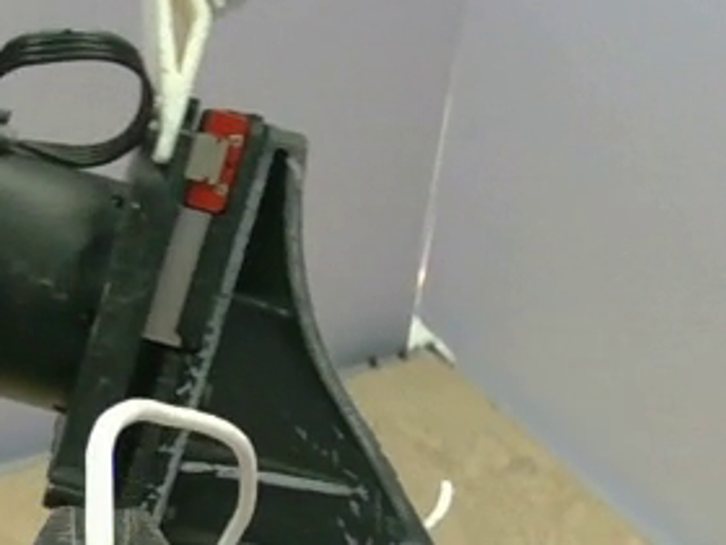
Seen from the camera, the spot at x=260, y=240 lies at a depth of 249 mm.
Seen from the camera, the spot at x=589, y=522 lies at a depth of 836 mm.
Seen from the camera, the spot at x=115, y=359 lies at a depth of 227 mm.
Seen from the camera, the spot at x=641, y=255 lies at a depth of 804 mm.
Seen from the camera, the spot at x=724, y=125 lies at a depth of 734 mm.
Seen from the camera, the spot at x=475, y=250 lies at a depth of 949 mm.
